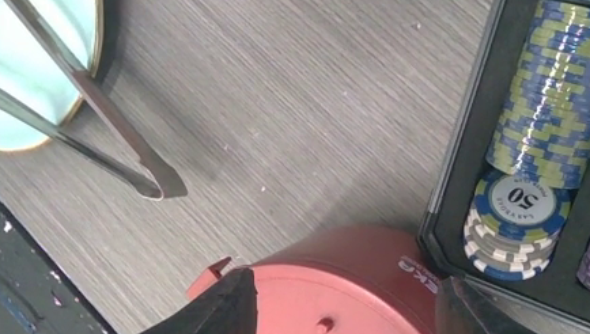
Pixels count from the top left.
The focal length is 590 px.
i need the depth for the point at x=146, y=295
I'd estimate 41.8cm.
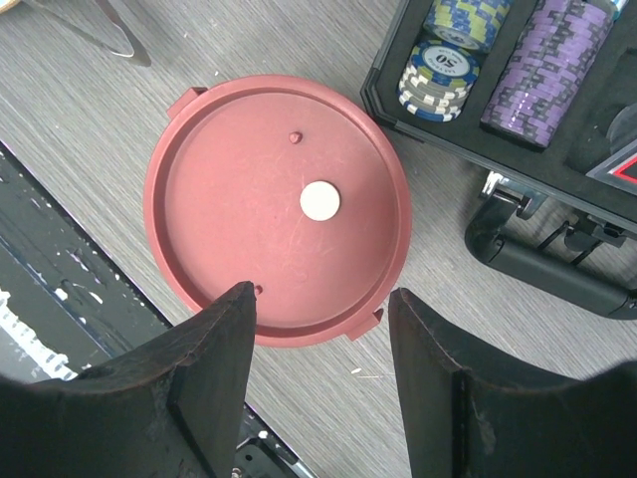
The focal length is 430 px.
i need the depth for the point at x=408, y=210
I'd estimate 21.3cm.
